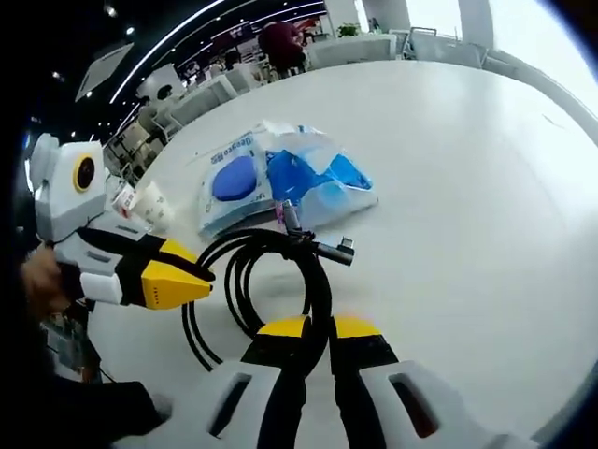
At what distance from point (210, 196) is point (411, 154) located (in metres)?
0.306

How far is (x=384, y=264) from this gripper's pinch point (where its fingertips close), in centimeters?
7.1

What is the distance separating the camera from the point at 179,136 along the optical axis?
78.4 cm

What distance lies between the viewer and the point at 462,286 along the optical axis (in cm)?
13.6

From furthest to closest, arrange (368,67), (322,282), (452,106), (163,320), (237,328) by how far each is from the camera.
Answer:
1. (368,67)
2. (452,106)
3. (163,320)
4. (237,328)
5. (322,282)

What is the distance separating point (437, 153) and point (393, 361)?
272 millimetres

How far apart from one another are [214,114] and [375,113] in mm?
802

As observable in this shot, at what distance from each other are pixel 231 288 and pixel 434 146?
1.089ft

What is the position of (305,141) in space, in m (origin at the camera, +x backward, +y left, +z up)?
(-0.189, 0.011, 0.088)

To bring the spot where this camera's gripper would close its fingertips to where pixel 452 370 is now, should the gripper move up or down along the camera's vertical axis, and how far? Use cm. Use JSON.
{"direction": "down", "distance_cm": 6.1}

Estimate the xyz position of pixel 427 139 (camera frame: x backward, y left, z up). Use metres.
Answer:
(-0.251, -0.174, 0.138)

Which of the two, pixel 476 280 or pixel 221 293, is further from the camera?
pixel 221 293

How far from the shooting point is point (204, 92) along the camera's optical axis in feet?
2.562

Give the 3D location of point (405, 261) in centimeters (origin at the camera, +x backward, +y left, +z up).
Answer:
(-16.6, -8.1, -3.0)

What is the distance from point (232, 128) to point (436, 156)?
53.0 cm

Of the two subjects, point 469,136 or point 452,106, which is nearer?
point 469,136

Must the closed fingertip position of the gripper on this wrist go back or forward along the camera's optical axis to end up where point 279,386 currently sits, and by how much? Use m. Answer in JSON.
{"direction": "back", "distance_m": 0.075}

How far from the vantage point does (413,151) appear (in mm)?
243

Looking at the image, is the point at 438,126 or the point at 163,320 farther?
the point at 438,126

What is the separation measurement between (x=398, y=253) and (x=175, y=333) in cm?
28.1

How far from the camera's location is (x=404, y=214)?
19.3 cm

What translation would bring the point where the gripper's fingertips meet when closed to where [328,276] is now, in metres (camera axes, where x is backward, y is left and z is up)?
(-0.051, 0.000, 0.011)

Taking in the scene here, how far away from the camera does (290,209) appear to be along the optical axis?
0.487 feet

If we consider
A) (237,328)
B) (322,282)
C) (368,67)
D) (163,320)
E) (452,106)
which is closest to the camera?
(322,282)

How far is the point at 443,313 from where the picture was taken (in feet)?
0.428

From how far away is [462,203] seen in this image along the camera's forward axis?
7.05 inches

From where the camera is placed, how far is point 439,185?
200 millimetres
